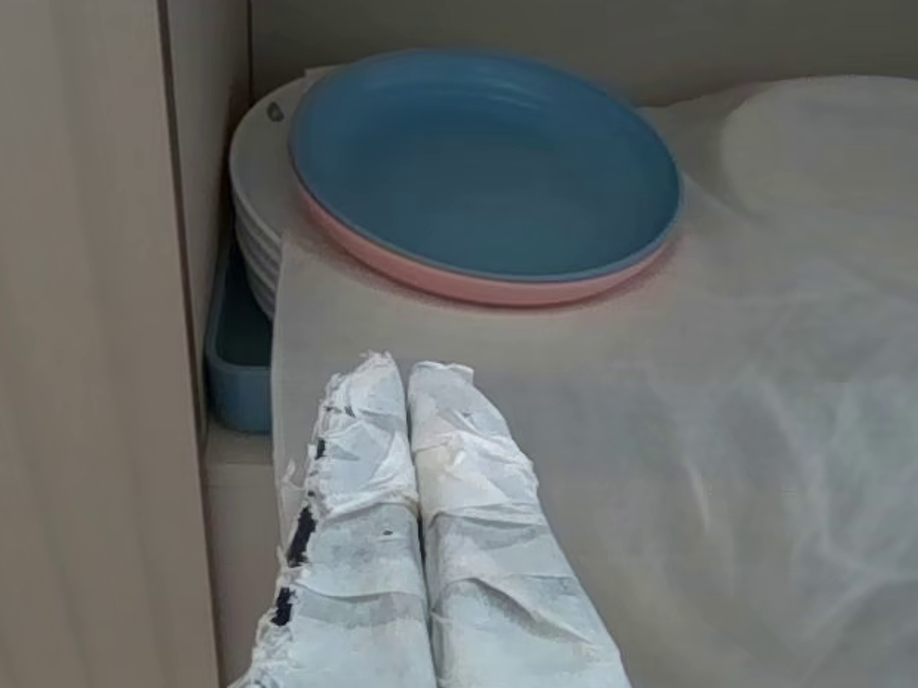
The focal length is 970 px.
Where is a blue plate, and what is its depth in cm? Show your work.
Location: (470, 154)
Endpoints: (292, 126), (680, 204)
Size in pixels = √((680 - 292)² + (204 - 126)²) = 396 px
Actual size ≈ 19.1 cm
Depth = focal length × actual size / size in pixels = 970 × 19.1 / 396 = 46.8 cm
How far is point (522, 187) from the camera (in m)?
0.486
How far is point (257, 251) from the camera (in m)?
0.456
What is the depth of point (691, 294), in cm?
44.3
